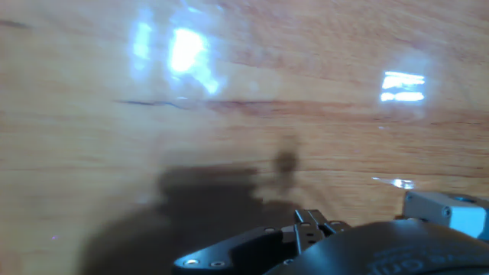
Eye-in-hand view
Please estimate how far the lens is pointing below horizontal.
79 deg
